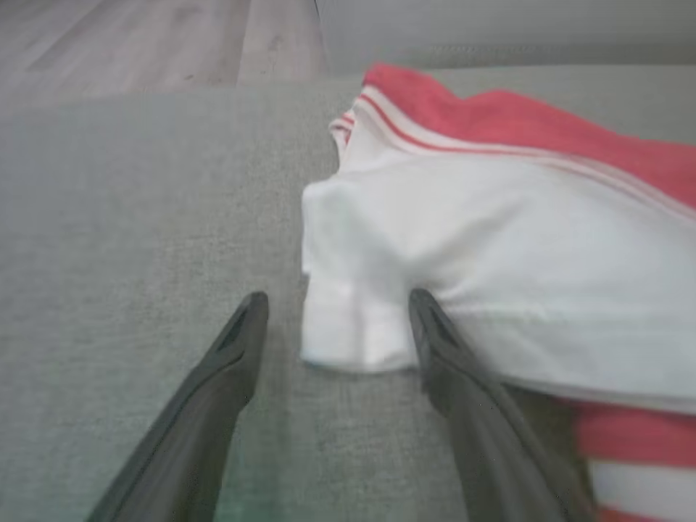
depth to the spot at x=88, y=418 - 9.4 centimetres.
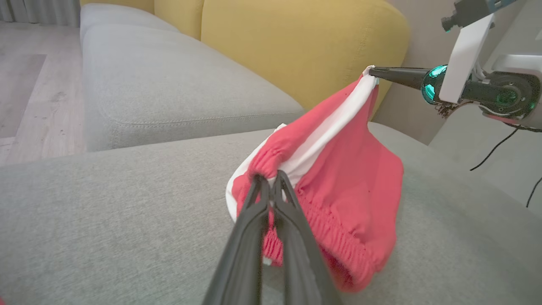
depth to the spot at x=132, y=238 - 15.8 centimetres.
